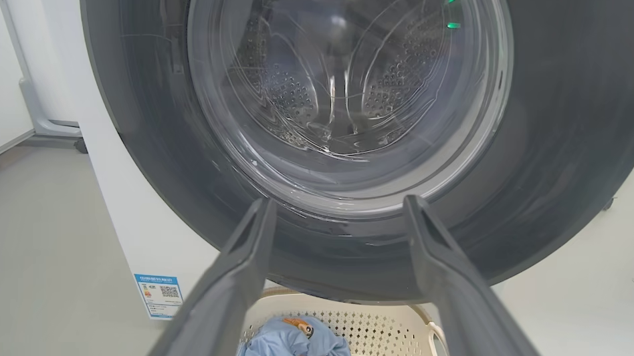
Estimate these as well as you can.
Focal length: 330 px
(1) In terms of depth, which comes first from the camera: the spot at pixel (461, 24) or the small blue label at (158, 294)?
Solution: spot at pixel (461, 24)
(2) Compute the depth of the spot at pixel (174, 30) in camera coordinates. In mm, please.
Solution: 324
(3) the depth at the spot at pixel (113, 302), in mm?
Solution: 628
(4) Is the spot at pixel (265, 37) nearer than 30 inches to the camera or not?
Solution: yes
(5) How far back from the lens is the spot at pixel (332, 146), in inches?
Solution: 17.0
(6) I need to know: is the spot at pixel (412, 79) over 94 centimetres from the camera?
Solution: no
